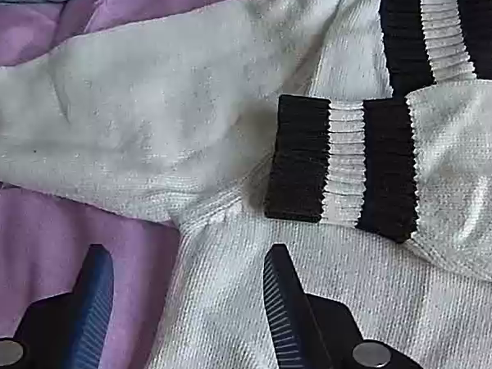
Which way should I slide the picture under the crop box to centre the striped cuff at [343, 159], left or right? left
If the robot was trying to centre the striped cuff, did its aim overshoot to the right? no
